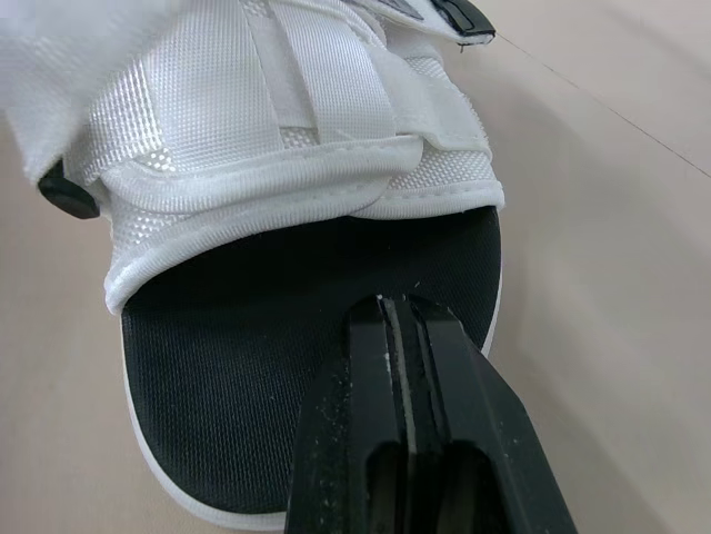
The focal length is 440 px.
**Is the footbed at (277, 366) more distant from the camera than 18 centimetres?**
No

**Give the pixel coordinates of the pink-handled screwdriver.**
This image doesn't seem to have a pink-handled screwdriver in it.

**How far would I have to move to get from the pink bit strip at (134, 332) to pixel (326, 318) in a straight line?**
I can't find the pink bit strip in this picture.

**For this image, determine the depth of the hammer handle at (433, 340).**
I don't see any hammer handle in this image.

